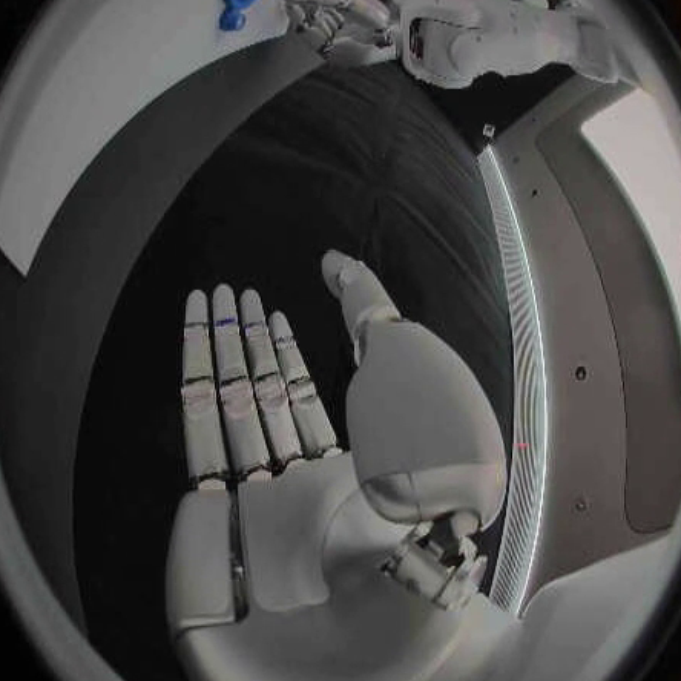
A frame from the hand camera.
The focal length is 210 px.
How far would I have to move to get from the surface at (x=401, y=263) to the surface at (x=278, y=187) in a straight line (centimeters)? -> roughly 51.1 cm
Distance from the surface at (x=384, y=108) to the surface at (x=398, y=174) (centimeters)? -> 54.4 cm or so.
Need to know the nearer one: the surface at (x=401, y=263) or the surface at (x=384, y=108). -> The surface at (x=401, y=263), it seems.
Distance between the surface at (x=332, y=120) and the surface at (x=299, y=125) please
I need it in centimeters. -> It's about 19.3 cm.
